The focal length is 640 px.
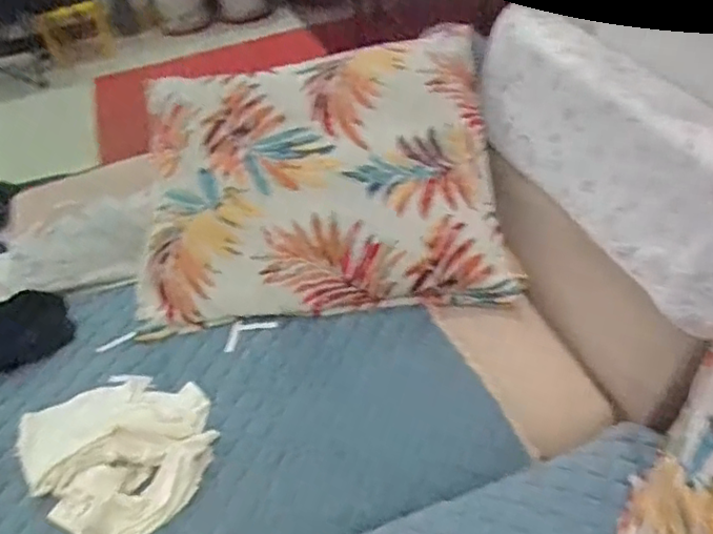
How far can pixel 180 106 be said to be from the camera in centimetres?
140.8

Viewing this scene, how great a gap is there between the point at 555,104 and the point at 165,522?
97.1 centimetres

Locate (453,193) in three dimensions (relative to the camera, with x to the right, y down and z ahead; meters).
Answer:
(0.181, -0.136, 1.197)

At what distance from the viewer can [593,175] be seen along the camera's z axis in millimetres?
1115

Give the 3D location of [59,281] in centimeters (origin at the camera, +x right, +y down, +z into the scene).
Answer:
(-71.6, 3.4, 155.1)

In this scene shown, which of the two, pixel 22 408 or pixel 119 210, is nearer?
pixel 22 408

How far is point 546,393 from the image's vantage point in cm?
106.4

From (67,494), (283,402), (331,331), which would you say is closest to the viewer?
(67,494)

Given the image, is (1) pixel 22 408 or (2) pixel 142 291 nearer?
(1) pixel 22 408

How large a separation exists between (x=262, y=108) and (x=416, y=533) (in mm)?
851

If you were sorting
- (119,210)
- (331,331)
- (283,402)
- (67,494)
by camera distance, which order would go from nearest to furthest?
(67,494), (283,402), (331,331), (119,210)

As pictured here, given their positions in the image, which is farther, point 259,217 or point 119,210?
point 119,210

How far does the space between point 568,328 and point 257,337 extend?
0.609 meters

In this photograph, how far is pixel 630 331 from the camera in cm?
117.4

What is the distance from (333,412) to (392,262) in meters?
0.297

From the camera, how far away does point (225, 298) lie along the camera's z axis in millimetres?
1266

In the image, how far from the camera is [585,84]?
1.106m

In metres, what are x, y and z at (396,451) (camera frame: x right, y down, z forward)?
(0.066, 0.302, 1.052)

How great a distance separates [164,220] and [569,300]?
0.839 m

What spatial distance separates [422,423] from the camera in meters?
1.077

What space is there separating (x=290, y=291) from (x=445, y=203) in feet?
1.122

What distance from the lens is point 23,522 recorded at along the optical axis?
0.999 metres

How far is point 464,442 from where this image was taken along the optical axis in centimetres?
104.9
